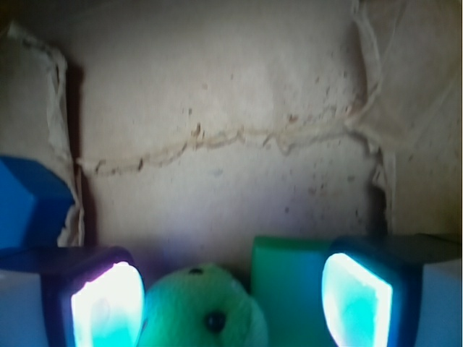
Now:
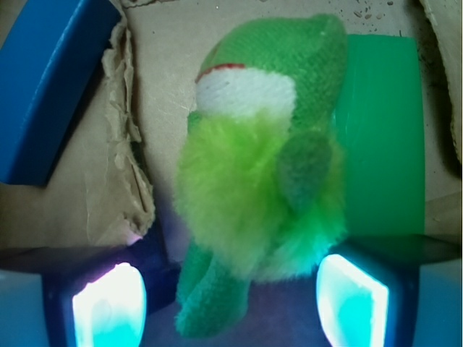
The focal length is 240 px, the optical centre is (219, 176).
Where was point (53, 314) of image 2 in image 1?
on the gripper
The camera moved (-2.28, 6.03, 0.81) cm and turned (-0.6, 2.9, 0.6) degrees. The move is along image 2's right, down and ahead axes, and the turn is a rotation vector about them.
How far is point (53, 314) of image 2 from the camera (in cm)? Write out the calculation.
Same point in image 1: it moves with the camera, so can't triangulate
Depth by eye ≈ 4.2 cm
